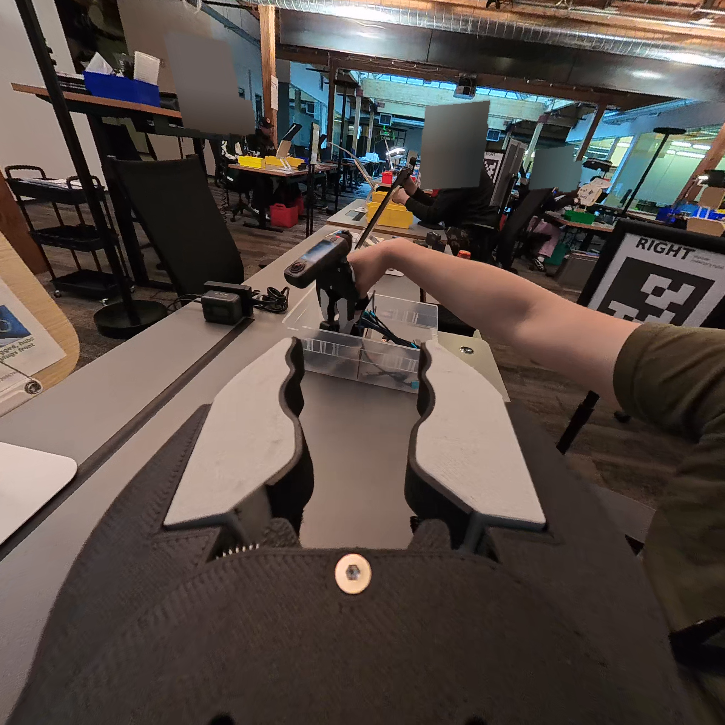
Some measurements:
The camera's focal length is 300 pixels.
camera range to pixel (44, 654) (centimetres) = 4.5
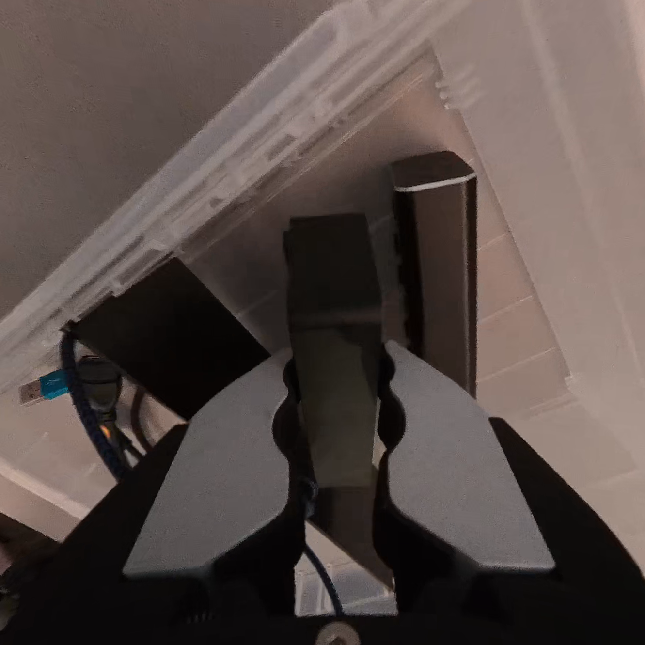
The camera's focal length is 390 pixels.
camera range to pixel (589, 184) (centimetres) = 8.9
